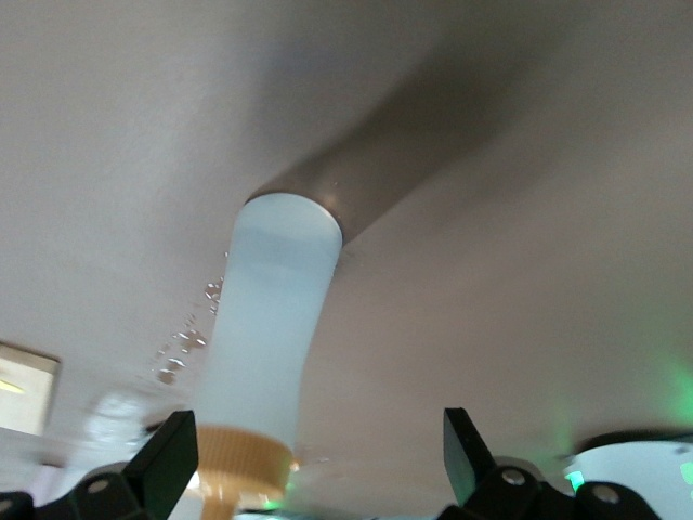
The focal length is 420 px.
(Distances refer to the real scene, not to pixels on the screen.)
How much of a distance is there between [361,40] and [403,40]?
1.8cm

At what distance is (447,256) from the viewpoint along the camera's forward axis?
0.929 feet

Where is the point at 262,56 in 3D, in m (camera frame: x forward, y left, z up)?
(0.193, 0.040, 0.095)

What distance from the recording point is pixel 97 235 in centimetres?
30.6

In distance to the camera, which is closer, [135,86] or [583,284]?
[135,86]

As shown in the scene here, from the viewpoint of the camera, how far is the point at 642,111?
0.193 metres

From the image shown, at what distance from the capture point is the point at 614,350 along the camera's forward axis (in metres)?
0.353

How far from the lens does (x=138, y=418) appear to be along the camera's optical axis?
642 millimetres

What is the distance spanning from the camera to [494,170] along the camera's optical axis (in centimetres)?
22.7

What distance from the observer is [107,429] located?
0.711 m

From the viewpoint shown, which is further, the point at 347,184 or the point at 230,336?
the point at 347,184

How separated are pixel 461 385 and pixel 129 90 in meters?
0.384

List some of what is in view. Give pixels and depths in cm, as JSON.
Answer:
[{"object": "bottle", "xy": [264, 324], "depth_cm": 21.2}]

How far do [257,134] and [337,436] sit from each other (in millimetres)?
496

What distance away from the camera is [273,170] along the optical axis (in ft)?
0.798

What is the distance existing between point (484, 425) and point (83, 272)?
46.3 centimetres

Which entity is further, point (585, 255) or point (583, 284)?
point (583, 284)

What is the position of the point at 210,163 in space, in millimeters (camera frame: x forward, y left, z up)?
(244, 81, 58)
